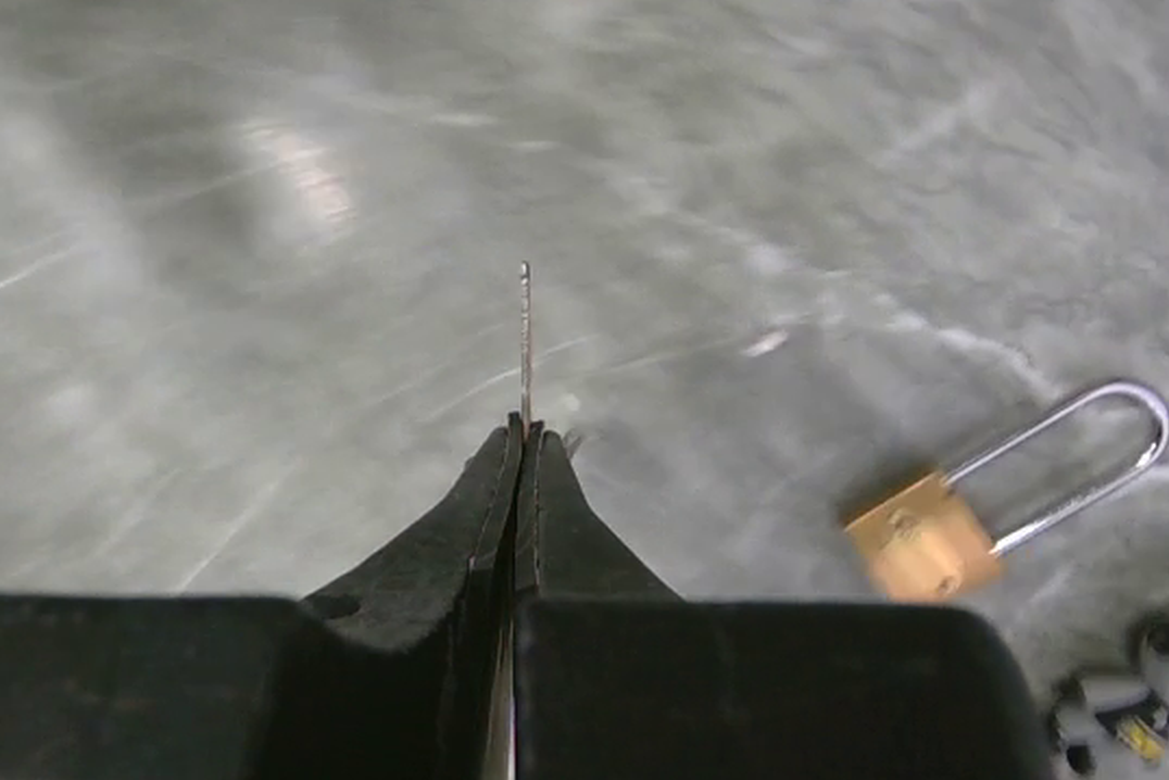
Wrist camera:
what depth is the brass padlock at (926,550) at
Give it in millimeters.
195 millimetres.

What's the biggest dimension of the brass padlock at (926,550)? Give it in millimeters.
75 millimetres.

